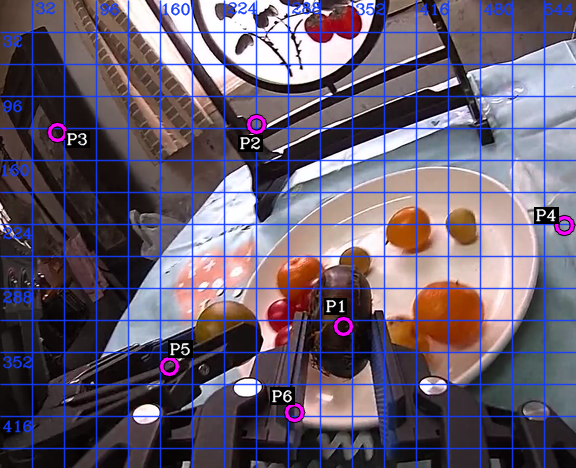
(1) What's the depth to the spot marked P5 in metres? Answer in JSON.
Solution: {"result_m": 0.136}
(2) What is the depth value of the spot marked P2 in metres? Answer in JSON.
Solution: {"result_m": 1.238}
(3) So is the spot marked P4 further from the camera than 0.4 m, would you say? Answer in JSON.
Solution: {"result": false}
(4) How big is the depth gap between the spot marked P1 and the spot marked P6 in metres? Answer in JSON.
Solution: {"result_m": 0.036}
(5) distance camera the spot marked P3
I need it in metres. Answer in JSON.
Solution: {"result_m": 1.344}
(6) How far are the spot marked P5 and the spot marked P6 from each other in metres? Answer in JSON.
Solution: {"result_m": 0.084}
